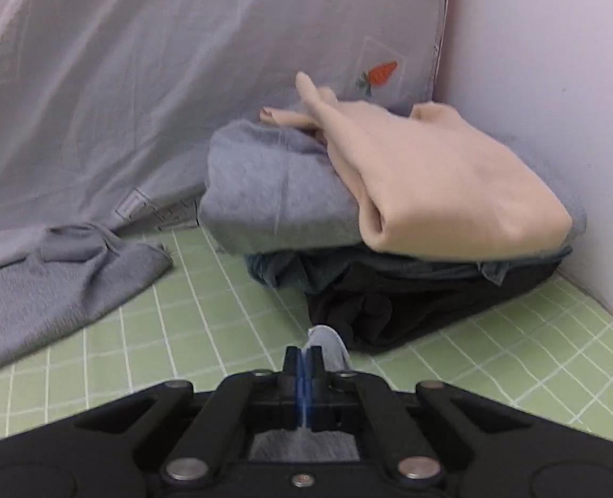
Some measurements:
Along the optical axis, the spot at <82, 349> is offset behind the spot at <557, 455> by 20.4 cm.
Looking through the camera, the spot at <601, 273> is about 32.7 cm away.
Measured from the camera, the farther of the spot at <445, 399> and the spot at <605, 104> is the spot at <605, 104>.
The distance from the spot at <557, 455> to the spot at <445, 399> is 3.1 cm.
